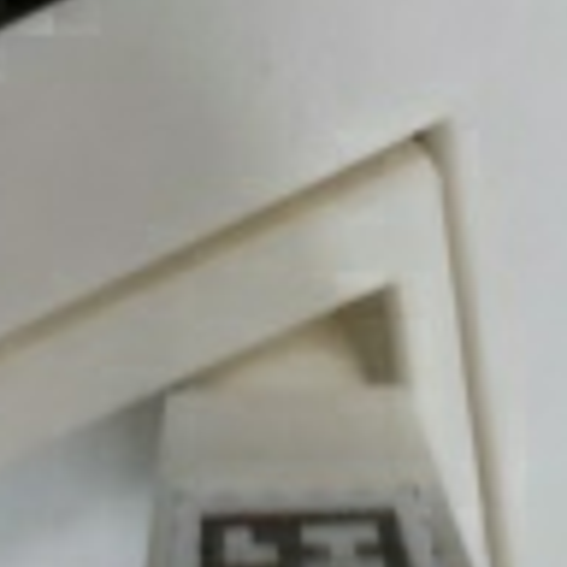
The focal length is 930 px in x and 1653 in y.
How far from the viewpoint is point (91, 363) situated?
11.6cm

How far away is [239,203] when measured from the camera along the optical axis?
11.4 centimetres

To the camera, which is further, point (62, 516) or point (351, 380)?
point (62, 516)

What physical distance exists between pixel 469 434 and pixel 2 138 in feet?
0.202

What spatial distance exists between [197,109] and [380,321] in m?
0.030

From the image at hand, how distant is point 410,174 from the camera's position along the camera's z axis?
0.114 meters

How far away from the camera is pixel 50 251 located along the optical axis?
0.373ft

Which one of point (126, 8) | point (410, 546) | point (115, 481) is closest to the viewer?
point (410, 546)

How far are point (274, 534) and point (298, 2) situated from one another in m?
0.039

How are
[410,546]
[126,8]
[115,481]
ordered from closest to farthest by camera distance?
1. [410,546]
2. [126,8]
3. [115,481]

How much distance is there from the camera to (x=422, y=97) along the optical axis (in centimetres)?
11.4

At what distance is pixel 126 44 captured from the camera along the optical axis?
11.1 cm

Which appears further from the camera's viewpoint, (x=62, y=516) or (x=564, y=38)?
(x=62, y=516)

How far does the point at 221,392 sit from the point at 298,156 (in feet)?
0.065

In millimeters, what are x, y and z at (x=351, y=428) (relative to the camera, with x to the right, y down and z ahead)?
(8, 9, 109)

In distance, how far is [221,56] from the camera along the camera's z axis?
112 millimetres

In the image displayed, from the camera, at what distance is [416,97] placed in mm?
114

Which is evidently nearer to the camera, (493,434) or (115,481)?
(493,434)

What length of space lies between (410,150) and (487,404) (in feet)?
0.069

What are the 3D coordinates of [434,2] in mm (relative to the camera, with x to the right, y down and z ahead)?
(18, -19, 113)

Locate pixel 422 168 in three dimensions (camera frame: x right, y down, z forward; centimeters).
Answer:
(1.7, -0.8, 11.4)

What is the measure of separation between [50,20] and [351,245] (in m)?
0.040

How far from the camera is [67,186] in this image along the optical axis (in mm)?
113
